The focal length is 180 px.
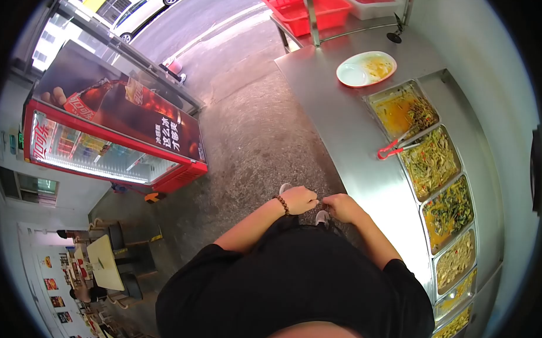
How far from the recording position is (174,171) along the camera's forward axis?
1.43 metres

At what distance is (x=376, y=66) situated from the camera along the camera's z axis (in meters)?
0.66

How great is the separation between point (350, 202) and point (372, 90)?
0.54m

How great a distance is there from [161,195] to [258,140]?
135.1 cm

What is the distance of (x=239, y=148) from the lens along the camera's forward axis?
164.7 cm

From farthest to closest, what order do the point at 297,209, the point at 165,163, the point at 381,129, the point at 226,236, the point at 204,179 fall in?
the point at 204,179 > the point at 165,163 > the point at 381,129 > the point at 297,209 > the point at 226,236

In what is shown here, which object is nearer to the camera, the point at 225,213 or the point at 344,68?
the point at 344,68

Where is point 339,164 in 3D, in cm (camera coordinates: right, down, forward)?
(25.4, -1.6, 63.9)

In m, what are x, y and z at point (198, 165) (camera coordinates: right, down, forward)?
(-0.627, -0.034, 1.487)

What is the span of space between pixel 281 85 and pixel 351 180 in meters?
1.39

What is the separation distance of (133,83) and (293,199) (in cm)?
137.8

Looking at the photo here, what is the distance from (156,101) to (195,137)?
572 millimetres

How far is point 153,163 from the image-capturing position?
1510 millimetres

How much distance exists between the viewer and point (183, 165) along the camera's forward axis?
1417mm

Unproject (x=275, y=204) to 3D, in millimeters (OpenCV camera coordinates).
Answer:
(12, 91, 459)

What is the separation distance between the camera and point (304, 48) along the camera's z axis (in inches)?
30.53

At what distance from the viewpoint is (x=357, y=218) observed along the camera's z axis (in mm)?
431

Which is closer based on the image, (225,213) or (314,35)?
(314,35)

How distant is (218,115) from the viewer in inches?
71.04

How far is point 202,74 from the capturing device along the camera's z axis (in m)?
2.10

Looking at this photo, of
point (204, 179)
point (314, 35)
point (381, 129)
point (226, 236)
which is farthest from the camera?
point (204, 179)

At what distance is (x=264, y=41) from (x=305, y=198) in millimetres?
2274

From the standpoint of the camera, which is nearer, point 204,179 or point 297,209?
point 297,209
